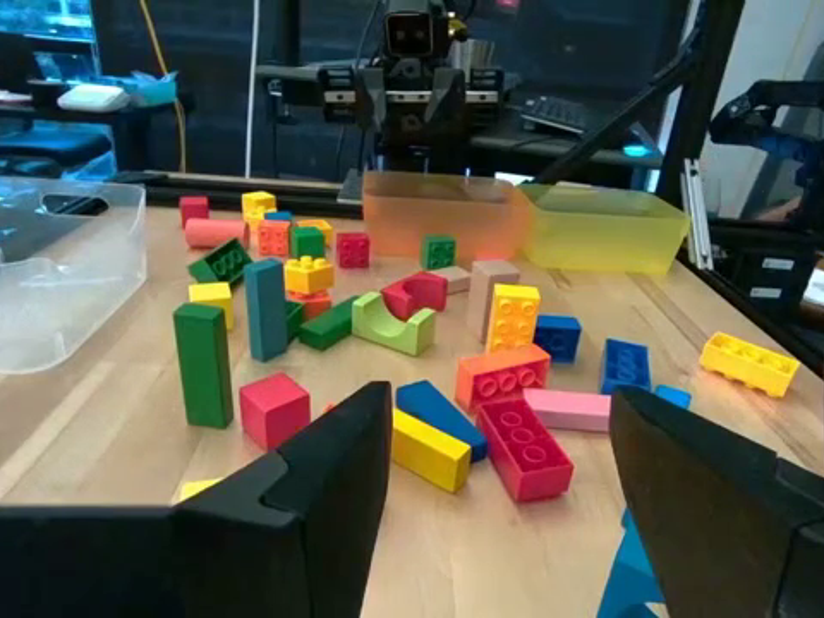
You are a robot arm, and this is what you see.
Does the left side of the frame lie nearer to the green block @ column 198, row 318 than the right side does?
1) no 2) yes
2
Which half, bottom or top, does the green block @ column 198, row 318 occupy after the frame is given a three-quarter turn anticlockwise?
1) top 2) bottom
1
